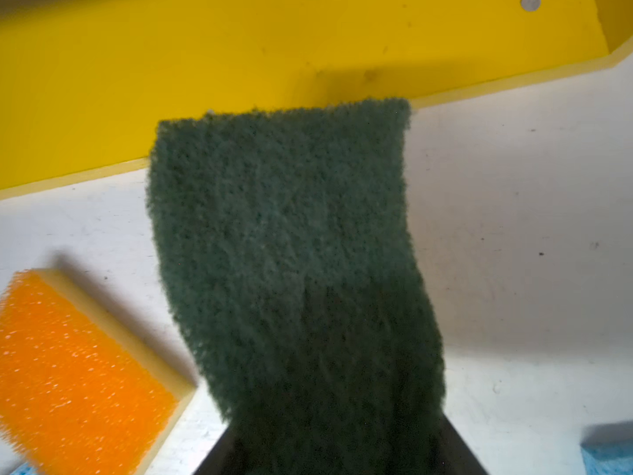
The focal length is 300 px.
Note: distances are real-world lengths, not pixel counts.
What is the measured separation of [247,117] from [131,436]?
163mm

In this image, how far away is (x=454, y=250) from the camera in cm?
15.2

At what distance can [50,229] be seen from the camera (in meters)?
0.200

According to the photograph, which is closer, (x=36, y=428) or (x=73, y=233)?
(x=36, y=428)

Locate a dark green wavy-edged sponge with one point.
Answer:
(293, 264)

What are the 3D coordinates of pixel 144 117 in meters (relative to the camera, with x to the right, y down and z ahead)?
(-0.100, -0.066, 0.183)

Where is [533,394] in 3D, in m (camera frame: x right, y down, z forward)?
(0.108, 0.073, 0.138)

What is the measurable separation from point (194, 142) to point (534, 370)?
174 mm

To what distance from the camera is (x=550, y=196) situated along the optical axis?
5.71 inches

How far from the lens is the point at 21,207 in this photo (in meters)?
0.206

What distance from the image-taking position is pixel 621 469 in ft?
0.384

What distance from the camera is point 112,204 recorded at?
0.194 m

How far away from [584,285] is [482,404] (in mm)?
76

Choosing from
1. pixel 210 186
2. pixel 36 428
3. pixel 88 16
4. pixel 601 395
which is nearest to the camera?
pixel 210 186

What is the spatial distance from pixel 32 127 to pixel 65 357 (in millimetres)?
132

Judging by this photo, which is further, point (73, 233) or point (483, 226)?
point (73, 233)

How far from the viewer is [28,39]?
20.4cm

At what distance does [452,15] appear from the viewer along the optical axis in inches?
6.04
